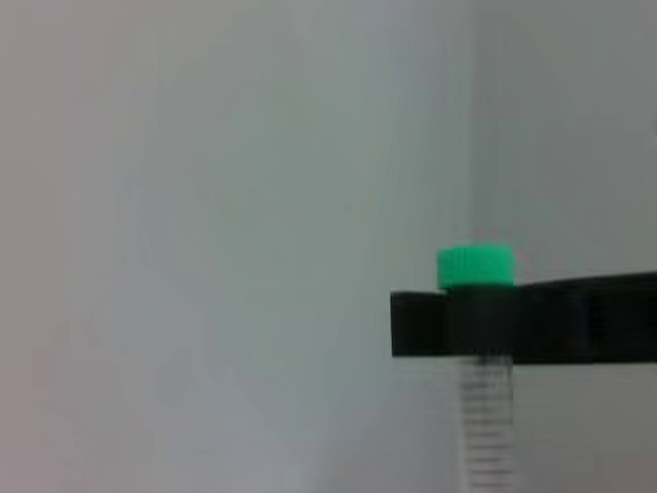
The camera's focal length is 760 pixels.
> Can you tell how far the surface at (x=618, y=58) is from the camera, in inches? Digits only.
36.7
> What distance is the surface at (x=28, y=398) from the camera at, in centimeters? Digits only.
48.9
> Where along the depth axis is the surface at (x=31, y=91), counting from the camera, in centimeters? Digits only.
48.5
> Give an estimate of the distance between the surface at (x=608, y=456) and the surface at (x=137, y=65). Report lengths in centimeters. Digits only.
75.2
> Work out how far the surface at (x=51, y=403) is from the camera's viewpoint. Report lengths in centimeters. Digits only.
50.3
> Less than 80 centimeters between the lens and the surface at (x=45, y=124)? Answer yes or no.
yes
